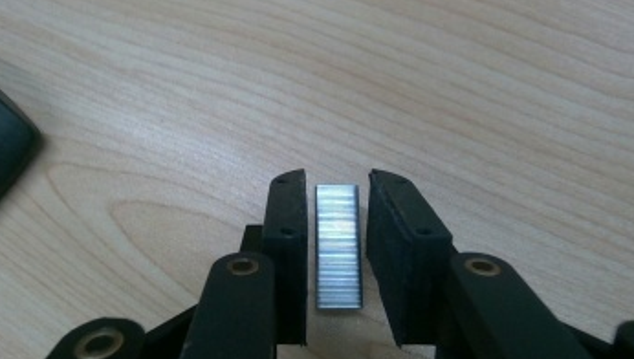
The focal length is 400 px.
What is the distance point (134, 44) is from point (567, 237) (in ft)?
0.524

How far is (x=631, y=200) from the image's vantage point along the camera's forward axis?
0.404 ft

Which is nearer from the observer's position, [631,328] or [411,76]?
[631,328]

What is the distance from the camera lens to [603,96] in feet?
0.441

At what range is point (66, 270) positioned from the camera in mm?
120

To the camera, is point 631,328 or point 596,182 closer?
point 631,328

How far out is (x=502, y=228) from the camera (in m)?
0.122

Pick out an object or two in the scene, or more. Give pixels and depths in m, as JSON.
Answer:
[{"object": "table", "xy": [466, 68], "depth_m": 0.139}]

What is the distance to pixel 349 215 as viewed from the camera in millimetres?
99

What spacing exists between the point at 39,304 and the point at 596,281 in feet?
0.539

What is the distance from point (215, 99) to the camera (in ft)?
0.452

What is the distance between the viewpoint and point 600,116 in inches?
5.20

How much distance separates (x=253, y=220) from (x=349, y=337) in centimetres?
4.4

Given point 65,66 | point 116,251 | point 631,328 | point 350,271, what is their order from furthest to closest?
point 65,66 → point 116,251 → point 350,271 → point 631,328

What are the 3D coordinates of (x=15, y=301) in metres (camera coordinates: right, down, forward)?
(-0.092, 0.037, 0.118)

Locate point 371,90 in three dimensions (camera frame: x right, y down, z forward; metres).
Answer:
(0.018, -0.031, 0.137)

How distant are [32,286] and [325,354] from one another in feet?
0.300

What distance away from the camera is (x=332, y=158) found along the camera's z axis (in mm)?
130
